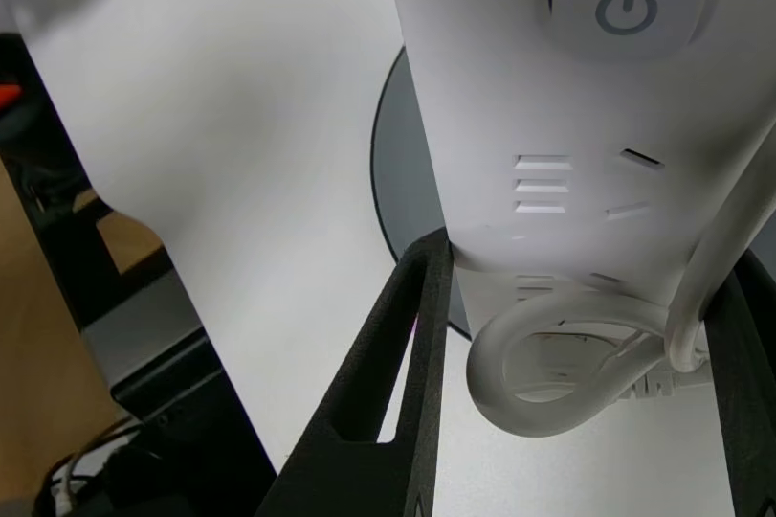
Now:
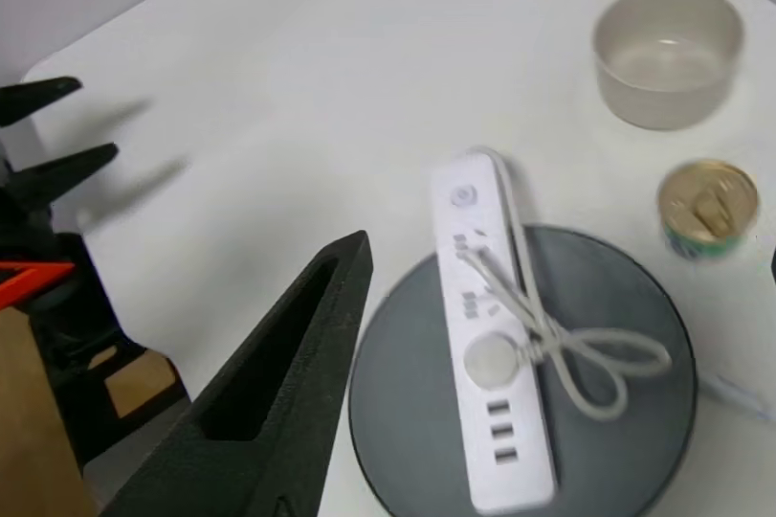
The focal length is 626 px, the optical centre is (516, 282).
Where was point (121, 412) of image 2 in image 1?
[120, 267]
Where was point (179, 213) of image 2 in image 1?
[153, 19]
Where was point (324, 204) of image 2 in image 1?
[357, 23]
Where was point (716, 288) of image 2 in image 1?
out of view
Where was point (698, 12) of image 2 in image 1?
out of view
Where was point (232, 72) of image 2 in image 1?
out of view
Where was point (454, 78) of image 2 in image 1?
out of view
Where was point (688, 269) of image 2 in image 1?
out of view
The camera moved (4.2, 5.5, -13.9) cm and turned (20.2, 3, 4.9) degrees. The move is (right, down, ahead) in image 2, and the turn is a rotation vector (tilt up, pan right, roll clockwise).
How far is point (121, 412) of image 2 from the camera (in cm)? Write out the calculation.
Match in image 1: (120, 267)
Lens distortion: small
With the camera's turn undone = (120, 267) rotated by (-20.2, -3, -4.9) degrees = (53, 539)
Shift in y = 539 - 412 = 127 px
Pixels from centre = 539 - 282 = 257 px
Depth = (focal length * move down - pixels from centre * move ahead) / shift = (626 * 5.5 - 257 * (-13.9)) / 127 = (3443 - (-3572.3)) / 127 = 7015.3 / 127 = 55.2 cm
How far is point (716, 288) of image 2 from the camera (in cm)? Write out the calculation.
Match in image 1: out of view, so can't triangulate
Depth by eye ≈ 44.7 cm
